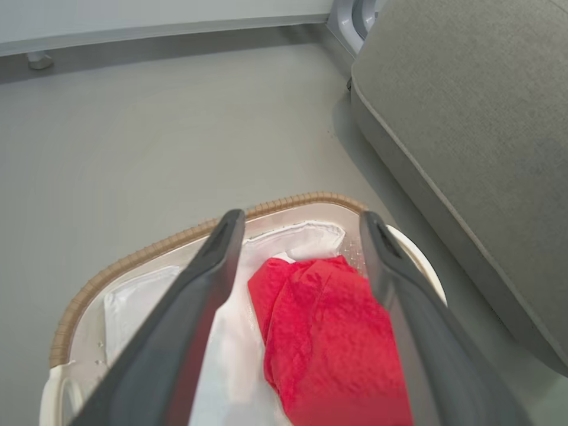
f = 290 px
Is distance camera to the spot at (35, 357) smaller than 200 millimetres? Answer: no
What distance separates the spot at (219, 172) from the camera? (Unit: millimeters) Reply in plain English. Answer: Around 456 millimetres.
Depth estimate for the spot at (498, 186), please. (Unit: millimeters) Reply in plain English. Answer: 305 millimetres or so.
